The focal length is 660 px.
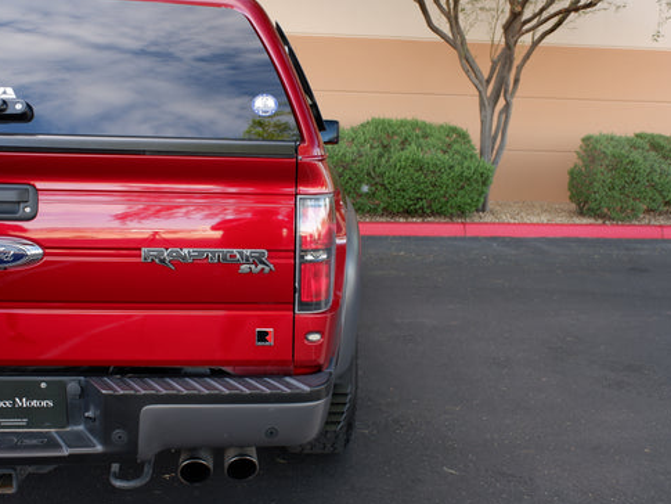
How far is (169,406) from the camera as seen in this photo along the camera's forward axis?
6.69 feet

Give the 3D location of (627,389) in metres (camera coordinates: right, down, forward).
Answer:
(1.79, 0.84, 4.04)

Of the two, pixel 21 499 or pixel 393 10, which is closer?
pixel 21 499

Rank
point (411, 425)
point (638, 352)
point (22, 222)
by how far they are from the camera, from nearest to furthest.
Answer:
point (22, 222)
point (411, 425)
point (638, 352)

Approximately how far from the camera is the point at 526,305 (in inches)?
226

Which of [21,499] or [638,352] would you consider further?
[638,352]

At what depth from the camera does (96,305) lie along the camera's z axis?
205 cm

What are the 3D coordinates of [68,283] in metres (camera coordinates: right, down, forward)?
(-0.82, 0.10, 2.01)

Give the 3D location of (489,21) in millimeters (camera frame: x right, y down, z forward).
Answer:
(2589, -3884, 11120)

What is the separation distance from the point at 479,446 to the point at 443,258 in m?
4.38

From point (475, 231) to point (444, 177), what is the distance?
85 centimetres

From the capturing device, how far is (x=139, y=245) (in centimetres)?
200

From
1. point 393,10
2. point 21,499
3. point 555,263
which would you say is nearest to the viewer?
point 21,499

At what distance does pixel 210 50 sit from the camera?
2294 mm

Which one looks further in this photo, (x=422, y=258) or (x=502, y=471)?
(x=422, y=258)

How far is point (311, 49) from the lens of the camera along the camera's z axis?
36.5ft

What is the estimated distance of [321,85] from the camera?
1124 centimetres

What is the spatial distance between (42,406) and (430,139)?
26.8ft

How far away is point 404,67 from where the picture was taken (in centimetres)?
1124

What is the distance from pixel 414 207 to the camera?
923cm

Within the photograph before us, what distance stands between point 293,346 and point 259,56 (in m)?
1.03

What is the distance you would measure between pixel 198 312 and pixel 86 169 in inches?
21.8

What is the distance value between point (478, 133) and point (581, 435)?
8758mm
